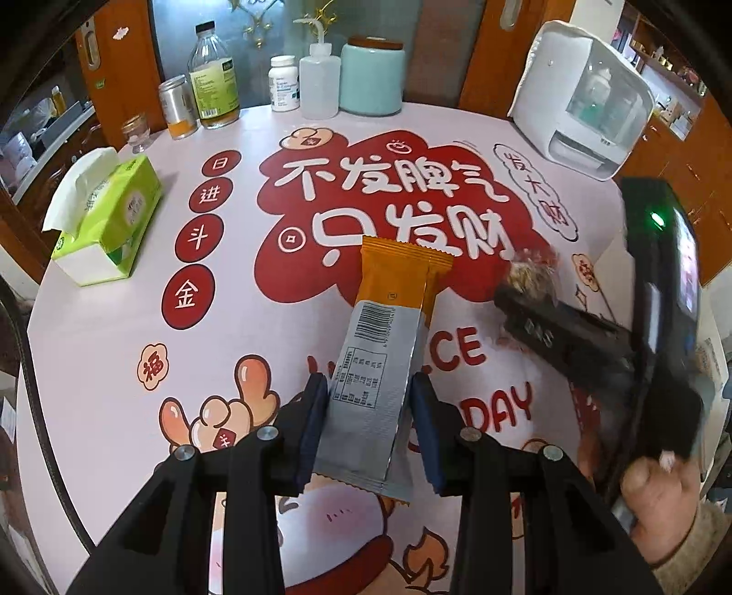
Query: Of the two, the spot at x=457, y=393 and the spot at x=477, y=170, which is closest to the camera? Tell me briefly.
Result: That would be the spot at x=457, y=393.
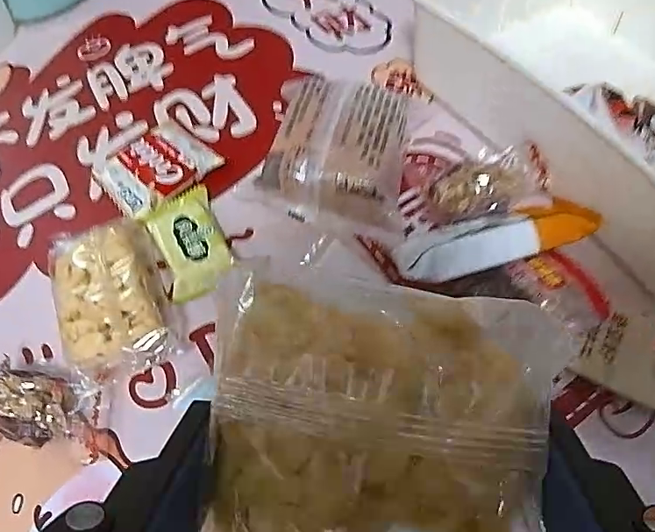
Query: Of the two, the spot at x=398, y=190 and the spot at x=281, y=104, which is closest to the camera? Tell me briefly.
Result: That would be the spot at x=398, y=190.
